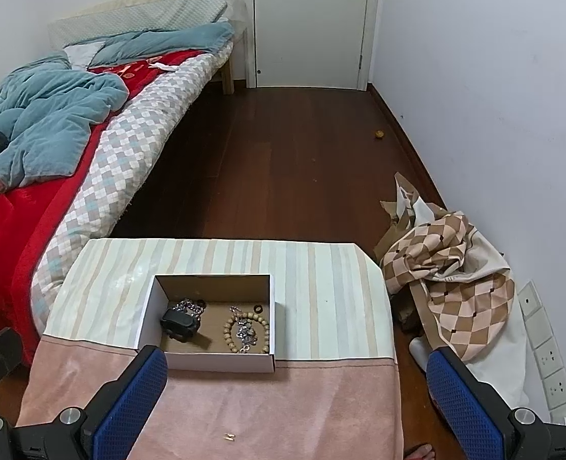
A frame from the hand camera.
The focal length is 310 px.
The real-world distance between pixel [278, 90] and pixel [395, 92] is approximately 0.917 m.
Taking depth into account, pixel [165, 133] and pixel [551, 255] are 1.171 m apart.
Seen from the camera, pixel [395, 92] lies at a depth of 1.711 m.
